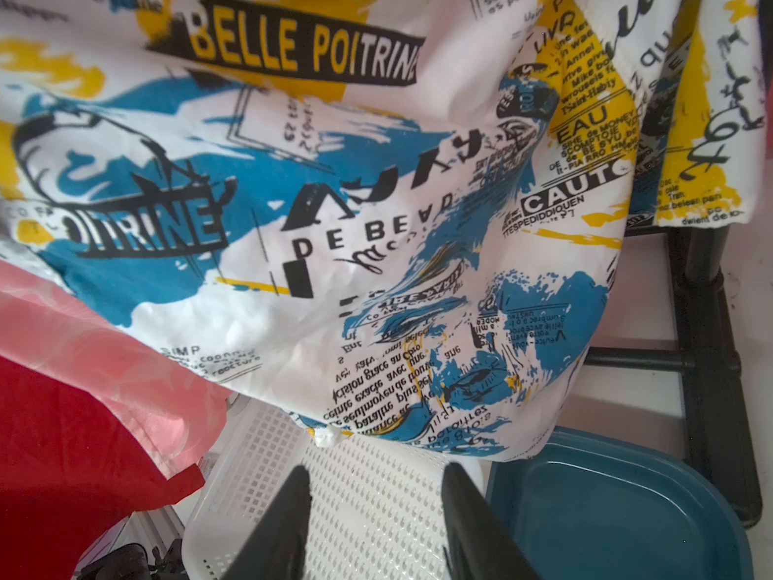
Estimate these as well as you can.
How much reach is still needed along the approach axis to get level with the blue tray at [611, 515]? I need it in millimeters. approx. 123 mm
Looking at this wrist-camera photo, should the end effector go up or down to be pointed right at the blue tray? down
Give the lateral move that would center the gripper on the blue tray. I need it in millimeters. 213 mm to the right
